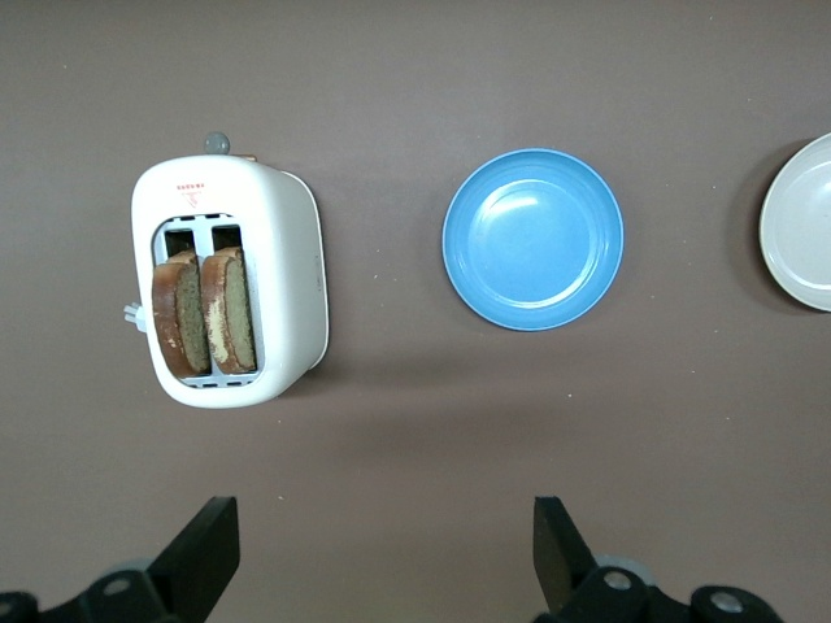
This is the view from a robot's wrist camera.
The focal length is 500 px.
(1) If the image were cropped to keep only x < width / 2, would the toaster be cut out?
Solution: No
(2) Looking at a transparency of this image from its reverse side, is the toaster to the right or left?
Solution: Right
